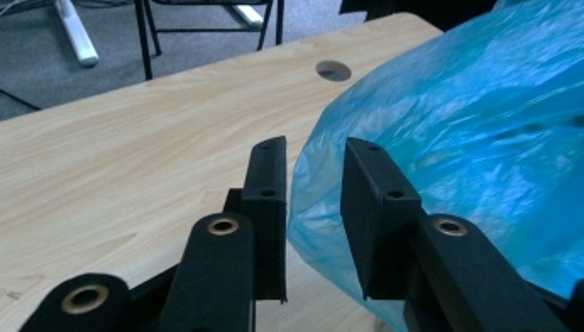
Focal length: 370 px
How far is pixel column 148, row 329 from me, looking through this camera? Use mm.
62
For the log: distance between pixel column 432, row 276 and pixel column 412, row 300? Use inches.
0.5
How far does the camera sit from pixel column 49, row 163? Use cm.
34.4
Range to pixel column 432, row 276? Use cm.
6.6
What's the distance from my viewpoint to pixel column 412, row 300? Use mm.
77
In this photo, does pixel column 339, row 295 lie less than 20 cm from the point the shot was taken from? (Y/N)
N
